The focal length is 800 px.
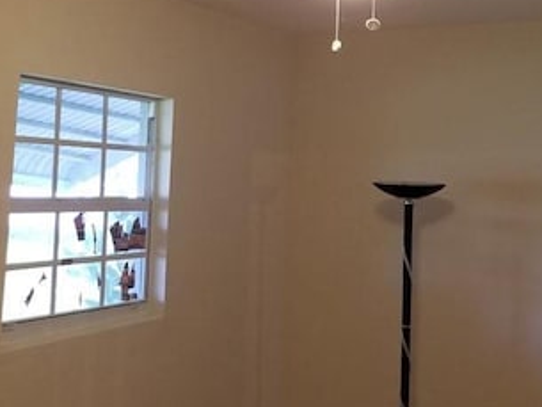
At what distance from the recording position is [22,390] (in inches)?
104

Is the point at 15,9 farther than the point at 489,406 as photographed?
No

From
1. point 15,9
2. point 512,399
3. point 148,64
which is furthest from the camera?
point 512,399

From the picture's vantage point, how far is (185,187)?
3349 millimetres

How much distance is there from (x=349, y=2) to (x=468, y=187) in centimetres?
104

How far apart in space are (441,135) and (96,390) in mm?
1951

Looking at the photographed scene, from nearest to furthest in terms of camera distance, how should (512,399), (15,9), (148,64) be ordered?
(15,9), (148,64), (512,399)

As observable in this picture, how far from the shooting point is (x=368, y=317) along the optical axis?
394 centimetres

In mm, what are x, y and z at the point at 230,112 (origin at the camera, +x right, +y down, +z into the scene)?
(-188, -415, 3617)

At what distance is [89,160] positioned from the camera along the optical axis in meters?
3.03

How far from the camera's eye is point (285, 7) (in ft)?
11.1

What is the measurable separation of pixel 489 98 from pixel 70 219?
1989 mm

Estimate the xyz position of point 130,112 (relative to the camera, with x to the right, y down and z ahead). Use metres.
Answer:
(-0.57, -0.37, 3.23)

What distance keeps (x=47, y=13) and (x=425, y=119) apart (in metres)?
1.93

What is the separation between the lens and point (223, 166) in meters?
3.59

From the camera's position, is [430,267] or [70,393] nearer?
[70,393]

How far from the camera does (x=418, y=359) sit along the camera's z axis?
3834 mm

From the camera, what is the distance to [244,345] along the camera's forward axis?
12.5 feet

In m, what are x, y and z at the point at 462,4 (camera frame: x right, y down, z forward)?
(0.79, -0.82, 3.27)

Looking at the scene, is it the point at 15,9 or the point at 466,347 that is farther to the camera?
the point at 466,347

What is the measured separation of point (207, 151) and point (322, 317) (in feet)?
3.65

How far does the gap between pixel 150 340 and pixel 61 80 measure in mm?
1088

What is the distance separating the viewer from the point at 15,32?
254 centimetres
